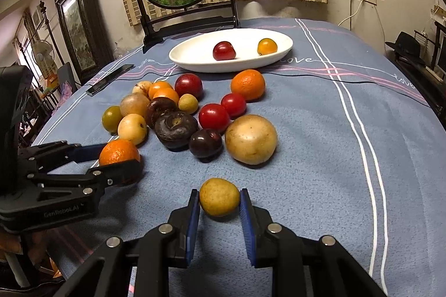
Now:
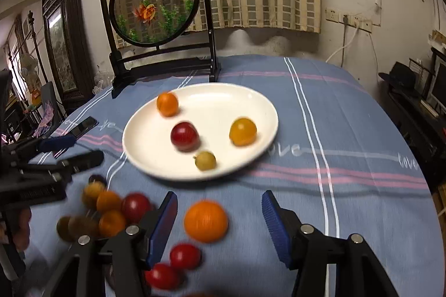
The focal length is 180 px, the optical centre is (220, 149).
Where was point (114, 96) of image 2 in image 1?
[144, 52]
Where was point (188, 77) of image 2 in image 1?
[214, 31]
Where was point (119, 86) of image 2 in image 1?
[149, 43]
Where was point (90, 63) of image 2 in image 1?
[108, 41]
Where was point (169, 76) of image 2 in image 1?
[195, 33]
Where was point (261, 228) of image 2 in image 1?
[290, 92]
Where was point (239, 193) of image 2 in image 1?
[269, 77]
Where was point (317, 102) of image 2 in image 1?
[323, 41]
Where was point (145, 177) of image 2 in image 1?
hidden
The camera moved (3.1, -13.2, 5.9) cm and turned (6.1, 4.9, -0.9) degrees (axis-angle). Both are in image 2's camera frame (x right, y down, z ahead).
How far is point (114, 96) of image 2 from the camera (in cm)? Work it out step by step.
Same point in image 1: (144, 52)
Lens distortion: too large to triangulate
Estimated depth ≈ 50.1 cm
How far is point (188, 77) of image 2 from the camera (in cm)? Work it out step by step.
Same point in image 1: (214, 31)
Lens distortion: too large to triangulate
Estimated depth ≈ 52.4 cm
